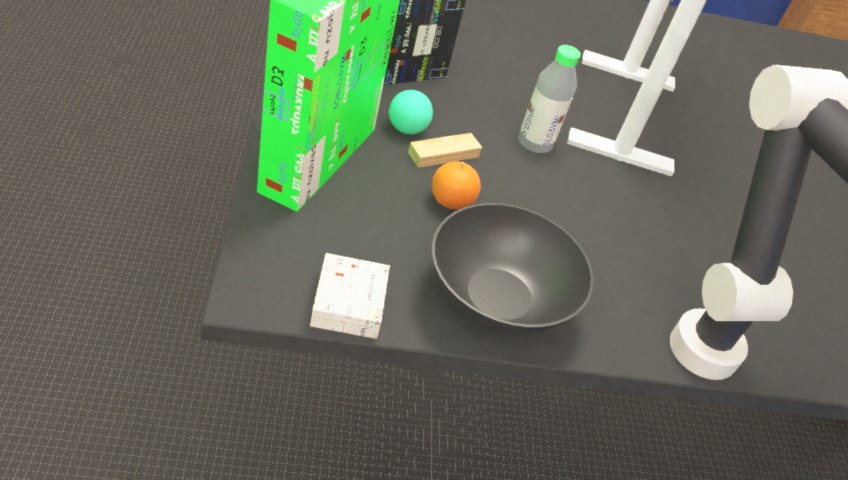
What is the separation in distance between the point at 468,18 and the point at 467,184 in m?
0.50

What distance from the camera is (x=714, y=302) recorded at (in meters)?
0.86

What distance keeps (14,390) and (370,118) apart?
3.298 feet

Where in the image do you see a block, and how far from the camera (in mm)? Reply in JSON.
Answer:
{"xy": [444, 150], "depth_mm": 1082}

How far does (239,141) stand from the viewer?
2226 millimetres

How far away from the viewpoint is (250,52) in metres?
2.53

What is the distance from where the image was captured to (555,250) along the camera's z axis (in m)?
0.96

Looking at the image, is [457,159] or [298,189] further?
[457,159]

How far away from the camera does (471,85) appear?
1238 mm

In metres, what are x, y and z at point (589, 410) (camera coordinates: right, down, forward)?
(0.378, 0.389, 1.821)

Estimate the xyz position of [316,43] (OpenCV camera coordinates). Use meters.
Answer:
(-0.108, -0.198, 0.805)

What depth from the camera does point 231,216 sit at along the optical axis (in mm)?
943

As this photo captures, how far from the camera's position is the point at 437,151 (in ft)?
3.54

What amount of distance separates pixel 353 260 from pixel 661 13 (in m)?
0.70

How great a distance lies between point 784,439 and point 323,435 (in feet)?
3.55

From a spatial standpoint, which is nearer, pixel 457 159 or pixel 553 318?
pixel 553 318

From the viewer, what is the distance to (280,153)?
921 mm

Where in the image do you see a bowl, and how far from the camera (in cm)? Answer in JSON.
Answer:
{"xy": [511, 268], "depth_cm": 96.8}

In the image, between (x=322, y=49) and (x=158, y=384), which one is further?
(x=158, y=384)
